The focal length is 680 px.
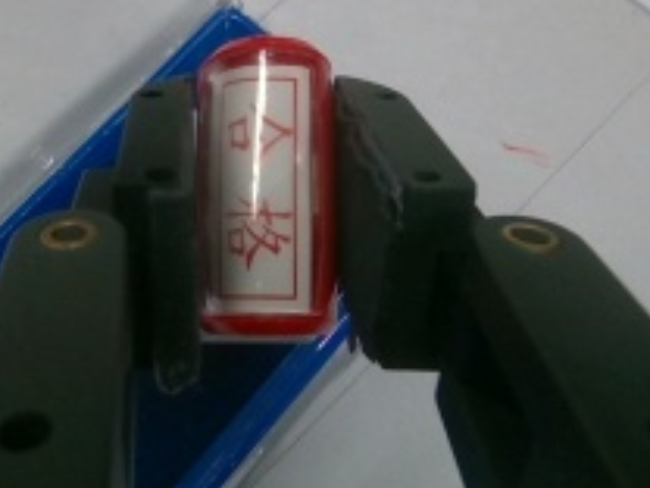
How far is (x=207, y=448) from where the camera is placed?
0.517 ft

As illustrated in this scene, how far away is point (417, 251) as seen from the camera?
8.7cm

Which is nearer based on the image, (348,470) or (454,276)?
(454,276)

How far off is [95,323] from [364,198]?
0.04 m

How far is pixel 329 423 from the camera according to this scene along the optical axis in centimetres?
17.8

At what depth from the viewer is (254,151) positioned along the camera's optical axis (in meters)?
0.10

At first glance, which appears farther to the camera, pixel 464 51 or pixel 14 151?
pixel 464 51

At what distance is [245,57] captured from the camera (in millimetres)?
106

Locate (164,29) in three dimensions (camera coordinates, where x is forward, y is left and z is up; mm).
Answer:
(197, 48, 65)

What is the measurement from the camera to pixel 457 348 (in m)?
0.09

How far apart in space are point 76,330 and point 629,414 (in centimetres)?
4.8

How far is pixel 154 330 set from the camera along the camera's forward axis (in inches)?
3.45

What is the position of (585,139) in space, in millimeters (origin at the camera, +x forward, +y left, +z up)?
(206, -73, 30)

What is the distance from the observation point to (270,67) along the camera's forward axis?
0.346 feet

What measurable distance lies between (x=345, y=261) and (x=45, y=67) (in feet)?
0.43

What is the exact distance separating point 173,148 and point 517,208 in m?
0.13

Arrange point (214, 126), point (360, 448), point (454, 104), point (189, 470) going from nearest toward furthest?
point (214, 126) → point (189, 470) → point (360, 448) → point (454, 104)

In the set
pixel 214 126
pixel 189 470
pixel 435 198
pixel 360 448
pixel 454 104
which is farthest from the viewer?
pixel 454 104

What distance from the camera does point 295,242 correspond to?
0.10m

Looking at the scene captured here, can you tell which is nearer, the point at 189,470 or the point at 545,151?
the point at 189,470

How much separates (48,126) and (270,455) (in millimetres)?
109

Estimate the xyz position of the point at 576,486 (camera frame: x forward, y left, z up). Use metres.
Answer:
(0.060, -0.020, -0.020)

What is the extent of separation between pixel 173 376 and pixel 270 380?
7.3 cm
